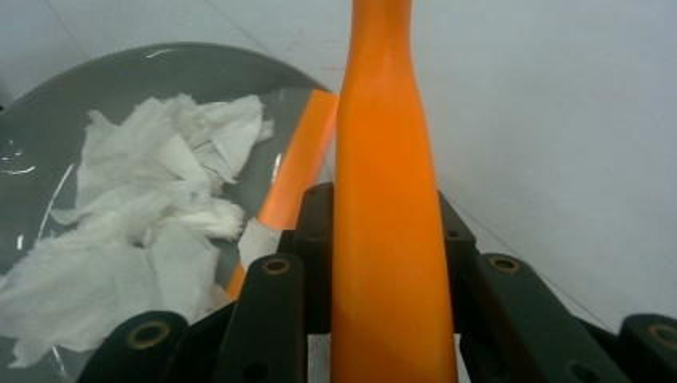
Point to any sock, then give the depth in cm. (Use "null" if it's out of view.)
null
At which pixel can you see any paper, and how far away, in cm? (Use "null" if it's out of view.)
(150, 216), 15.6 centimeters
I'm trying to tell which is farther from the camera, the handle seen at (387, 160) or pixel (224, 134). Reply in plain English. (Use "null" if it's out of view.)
In this photo, of the handle seen at (387, 160) and pixel (224, 134), the more distant one is pixel (224, 134).
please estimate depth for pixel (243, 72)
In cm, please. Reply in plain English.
Seen from the camera, pixel (243, 72) lies at a depth of 19.4 centimeters.
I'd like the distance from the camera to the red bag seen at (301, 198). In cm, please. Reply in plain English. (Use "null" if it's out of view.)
null
